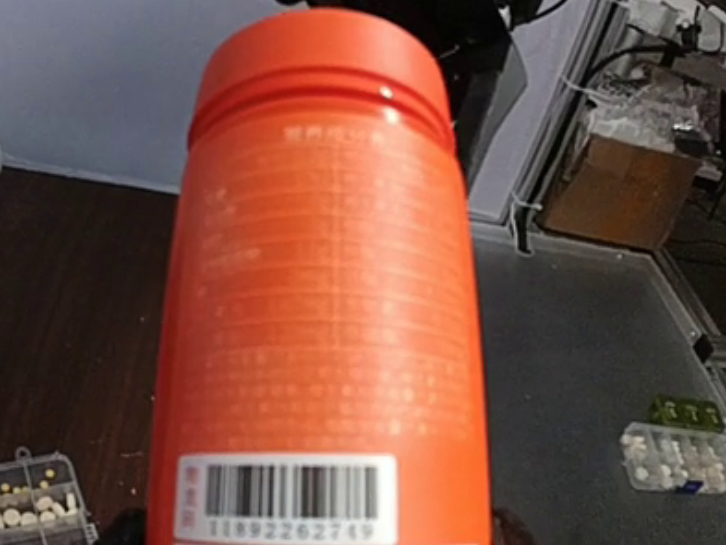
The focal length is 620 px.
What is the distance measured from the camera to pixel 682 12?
0.625 metres

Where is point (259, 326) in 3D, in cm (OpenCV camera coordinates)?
(-1.3, 0.7, 7.8)

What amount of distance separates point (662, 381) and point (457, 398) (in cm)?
66.9

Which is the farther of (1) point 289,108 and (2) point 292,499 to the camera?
(1) point 289,108

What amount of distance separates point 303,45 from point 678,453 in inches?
23.57

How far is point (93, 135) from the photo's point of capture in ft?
2.261

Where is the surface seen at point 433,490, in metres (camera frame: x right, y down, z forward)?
(0.009, 0.027, 0.075)

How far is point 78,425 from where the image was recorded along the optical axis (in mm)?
427

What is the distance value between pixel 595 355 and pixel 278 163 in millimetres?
643

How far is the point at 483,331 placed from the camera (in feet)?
2.103

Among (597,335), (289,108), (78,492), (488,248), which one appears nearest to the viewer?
(289,108)

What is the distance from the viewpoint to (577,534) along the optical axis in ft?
1.535

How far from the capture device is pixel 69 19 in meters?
0.600

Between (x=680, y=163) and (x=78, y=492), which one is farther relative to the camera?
(x=680, y=163)

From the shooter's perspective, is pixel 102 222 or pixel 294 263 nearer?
pixel 294 263

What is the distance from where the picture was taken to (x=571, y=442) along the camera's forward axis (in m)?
0.550

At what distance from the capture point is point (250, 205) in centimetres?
8.6

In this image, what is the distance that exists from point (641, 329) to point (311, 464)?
2.443 ft

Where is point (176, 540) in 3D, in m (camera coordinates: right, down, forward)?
(-0.023, 0.035, 0.072)

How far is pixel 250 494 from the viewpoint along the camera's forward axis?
0.070 metres

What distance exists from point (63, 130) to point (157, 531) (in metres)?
0.722

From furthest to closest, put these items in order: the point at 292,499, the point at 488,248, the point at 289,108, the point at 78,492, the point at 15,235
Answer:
the point at 488,248 → the point at 15,235 → the point at 78,492 → the point at 289,108 → the point at 292,499

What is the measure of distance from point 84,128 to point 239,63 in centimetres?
67.6
